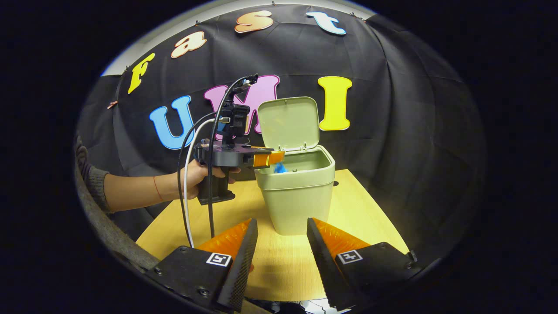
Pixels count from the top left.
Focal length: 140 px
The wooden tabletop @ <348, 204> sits 51.2 cm from the camera.
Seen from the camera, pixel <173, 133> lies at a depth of 58.0 cm.
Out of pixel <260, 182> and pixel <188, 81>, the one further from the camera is pixel <188, 81>.
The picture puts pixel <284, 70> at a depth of 47.2 cm.
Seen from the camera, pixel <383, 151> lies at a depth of 64.1 cm.
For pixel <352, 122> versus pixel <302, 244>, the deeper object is pixel <352, 122>.
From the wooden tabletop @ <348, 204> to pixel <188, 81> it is 97.2 cm.
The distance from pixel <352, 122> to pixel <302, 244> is 62.8 cm.
